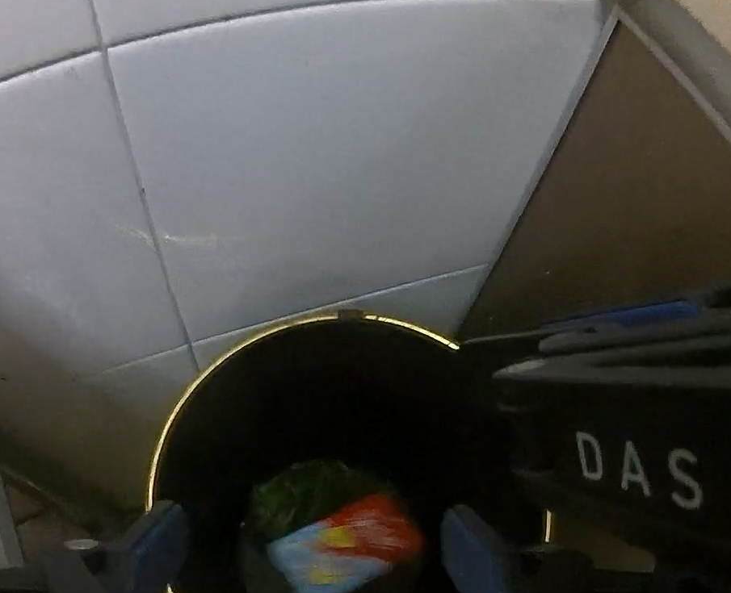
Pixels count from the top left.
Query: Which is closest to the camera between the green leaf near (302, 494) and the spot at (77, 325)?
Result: The spot at (77, 325) is the nearer one.
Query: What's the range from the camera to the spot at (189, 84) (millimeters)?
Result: That's 225 mm.
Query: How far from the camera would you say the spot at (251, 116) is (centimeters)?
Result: Close to 25.3 cm.
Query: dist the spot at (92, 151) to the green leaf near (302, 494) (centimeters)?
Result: Looks like 36.3 cm.
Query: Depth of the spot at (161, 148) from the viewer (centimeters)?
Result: Close to 24.7 cm.
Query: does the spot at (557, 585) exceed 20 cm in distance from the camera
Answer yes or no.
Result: no
